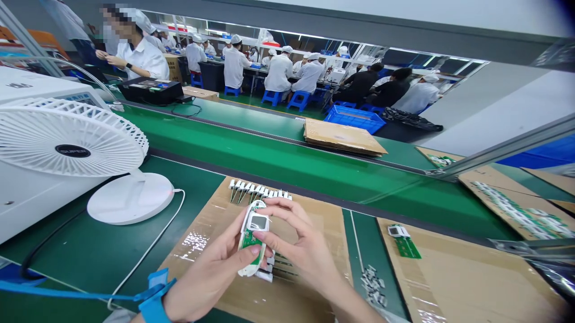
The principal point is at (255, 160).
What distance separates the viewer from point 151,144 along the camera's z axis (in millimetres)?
559

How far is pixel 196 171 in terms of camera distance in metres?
0.457

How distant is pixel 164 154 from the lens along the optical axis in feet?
1.670

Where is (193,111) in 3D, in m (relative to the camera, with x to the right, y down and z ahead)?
(-0.373, -0.392, 0.846)

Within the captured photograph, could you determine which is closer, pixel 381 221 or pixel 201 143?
pixel 381 221

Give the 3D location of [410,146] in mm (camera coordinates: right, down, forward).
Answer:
(1084, -124, 969)

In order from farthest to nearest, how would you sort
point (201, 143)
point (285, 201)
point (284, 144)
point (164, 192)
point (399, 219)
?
point (284, 144) → point (201, 143) → point (399, 219) → point (164, 192) → point (285, 201)

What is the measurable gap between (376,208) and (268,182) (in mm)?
354

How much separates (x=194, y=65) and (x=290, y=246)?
15.819ft

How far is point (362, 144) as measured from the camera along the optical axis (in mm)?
661

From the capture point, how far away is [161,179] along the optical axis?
0.391 metres

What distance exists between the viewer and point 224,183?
422 millimetres

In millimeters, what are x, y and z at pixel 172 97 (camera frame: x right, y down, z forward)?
(-507, -515, 865)

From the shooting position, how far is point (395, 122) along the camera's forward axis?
62.93 inches

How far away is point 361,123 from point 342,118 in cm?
24.7

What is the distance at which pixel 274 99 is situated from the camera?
3165mm

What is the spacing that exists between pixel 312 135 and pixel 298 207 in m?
0.554

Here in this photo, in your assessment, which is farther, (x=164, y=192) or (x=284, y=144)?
(x=284, y=144)

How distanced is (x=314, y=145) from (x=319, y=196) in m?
0.375

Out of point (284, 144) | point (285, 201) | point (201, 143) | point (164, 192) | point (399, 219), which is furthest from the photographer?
point (284, 144)

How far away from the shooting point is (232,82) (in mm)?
3303

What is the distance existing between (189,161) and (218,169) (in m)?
0.111

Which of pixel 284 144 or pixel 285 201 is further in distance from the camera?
pixel 284 144
